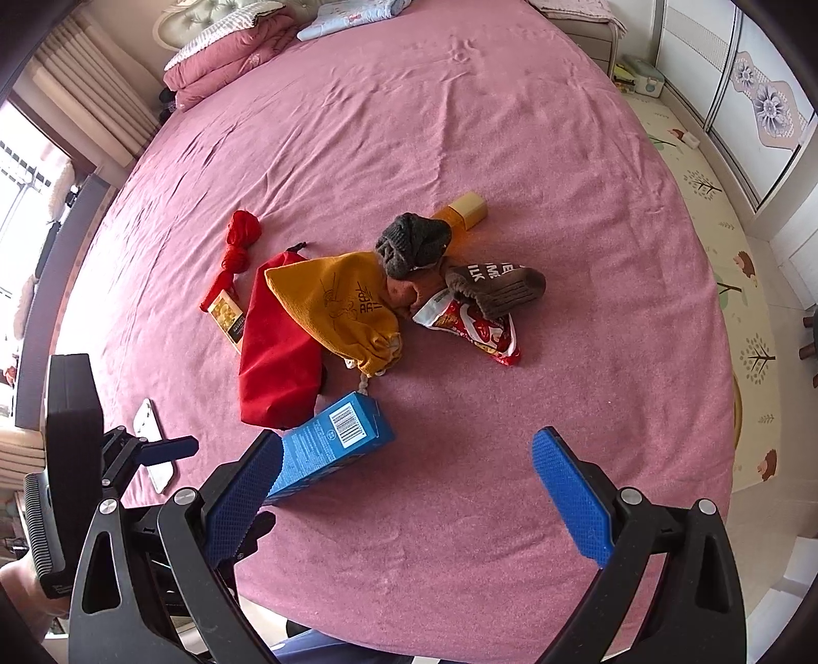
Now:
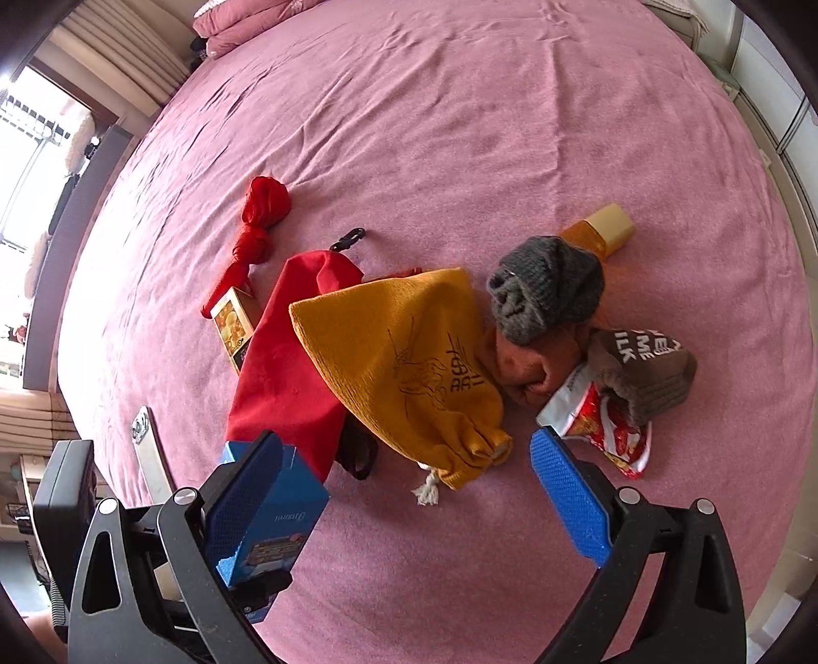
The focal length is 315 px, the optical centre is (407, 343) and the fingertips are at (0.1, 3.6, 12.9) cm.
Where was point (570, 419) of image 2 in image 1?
[436, 317]
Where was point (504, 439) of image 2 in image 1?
[394, 334]
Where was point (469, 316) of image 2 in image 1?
[374, 275]
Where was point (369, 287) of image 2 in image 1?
[309, 262]
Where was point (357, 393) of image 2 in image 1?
[302, 310]
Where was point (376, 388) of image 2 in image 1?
[313, 308]
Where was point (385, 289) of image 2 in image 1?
[318, 262]
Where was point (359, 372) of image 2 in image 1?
[303, 300]
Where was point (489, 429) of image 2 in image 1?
[386, 331]
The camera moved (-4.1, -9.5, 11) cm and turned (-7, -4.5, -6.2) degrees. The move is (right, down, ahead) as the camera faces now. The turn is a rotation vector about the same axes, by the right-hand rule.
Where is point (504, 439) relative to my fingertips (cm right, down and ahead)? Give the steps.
In image 1: (394, 334)
Lens distortion: small
With the camera's turn undone = (394, 334) rotated by (7, 4.5, 6.2) degrees = (422, 295)
Shift in y = 295 − 439 = -144 px
Pixels from centre = 295 − 343 = -48 px
Depth = (focal length × move down − pixels from centre × move ahead) ÷ shift = (315 × (-9.5) − (-48) × 11) ÷ (-144) = (-2992.5 − (-528)) ÷ (-144) = -2464.5 ÷ (-144) = 17.1 cm
Right of the camera ≈ 5.7 cm
Down from the camera ≈ 5.6 cm
From the fingertips = (right, down, depth) − fingertips = (5.7, 5.6, 17.1) − (0.1, 3.6, 12.9) = (5.6, 2.0, 4.2) cm
If I closed now, would that point be between the fingertips? no
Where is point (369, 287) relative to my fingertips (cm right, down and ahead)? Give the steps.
In image 1: (309, 262)
Lens distortion: too large to triangulate
Estimated depth ≈ 18.3 cm
Right of the camera = (x − centre x) × depth ÷ focal length = (369 − 407) × 18.3 ÷ 315 = -2.2 cm
Down from the camera = (y − centre y) × depth ÷ focal length = (287 − 343) × 18.3 ÷ 315 = -3.3 cm
From the fingertips = (right, down, depth) − fingertips = (-2.2, -3.3, 18.3) − (0.1, 3.6, 12.9) = (-2.3, -6.9, 5.4) cm
If I closed now, would that point be between the fingertips? no
